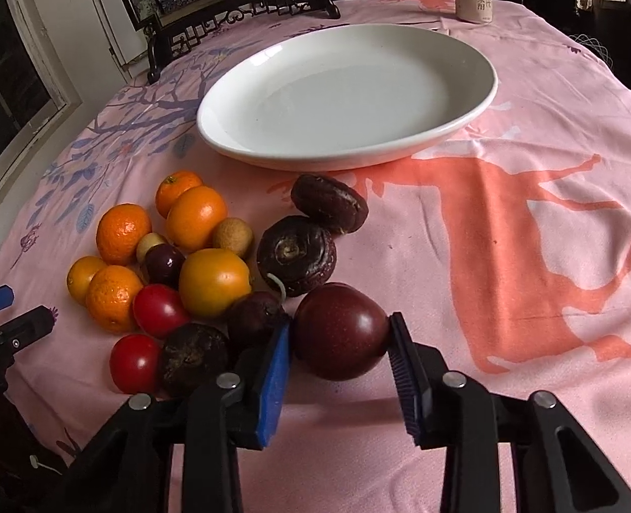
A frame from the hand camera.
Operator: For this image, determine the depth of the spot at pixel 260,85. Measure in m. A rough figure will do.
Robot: Its depth is about 0.28 m.
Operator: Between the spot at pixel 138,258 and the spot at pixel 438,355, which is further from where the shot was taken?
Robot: My answer is the spot at pixel 138,258.
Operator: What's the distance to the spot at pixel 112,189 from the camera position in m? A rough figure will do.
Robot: That's 0.27 m.
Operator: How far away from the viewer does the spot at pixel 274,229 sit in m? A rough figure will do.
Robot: Roughly 0.16 m.
